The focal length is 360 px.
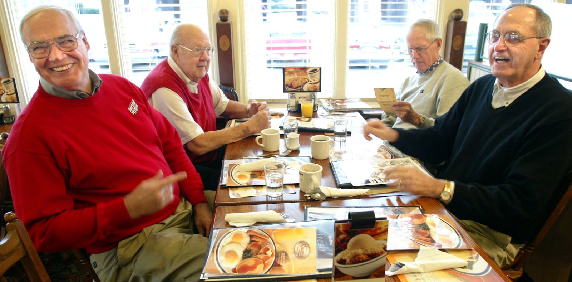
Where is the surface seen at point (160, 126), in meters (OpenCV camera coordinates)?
(-0.60, -0.07, 1.71)

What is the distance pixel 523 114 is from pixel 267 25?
2.44 m

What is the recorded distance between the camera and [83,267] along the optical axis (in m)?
1.41

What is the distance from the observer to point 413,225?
1.06 meters

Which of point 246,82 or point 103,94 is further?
point 246,82

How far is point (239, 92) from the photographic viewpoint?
11.4 feet

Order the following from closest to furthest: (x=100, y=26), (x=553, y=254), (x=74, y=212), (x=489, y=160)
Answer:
(x=74, y=212) < (x=489, y=160) < (x=553, y=254) < (x=100, y=26)

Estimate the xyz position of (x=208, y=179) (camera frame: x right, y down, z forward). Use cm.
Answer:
(-44, 22, 204)

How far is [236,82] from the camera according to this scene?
3.43 metres

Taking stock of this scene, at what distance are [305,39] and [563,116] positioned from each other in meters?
2.45

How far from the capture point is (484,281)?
0.85 meters

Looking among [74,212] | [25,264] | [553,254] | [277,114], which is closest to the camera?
[25,264]

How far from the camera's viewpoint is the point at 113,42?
10.5 ft

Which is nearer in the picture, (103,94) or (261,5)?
(103,94)

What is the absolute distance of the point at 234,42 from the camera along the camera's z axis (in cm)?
329

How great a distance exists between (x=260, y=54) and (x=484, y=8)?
2.16 metres

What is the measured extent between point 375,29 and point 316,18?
0.57 meters

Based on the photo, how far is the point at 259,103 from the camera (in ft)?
8.44

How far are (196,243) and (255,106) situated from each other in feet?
4.65

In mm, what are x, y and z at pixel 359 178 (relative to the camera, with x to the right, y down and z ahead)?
(285, 144, 1378)

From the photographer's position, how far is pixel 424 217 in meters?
1.11

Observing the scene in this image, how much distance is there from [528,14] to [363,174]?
2.89 feet

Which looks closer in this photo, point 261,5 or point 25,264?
point 25,264
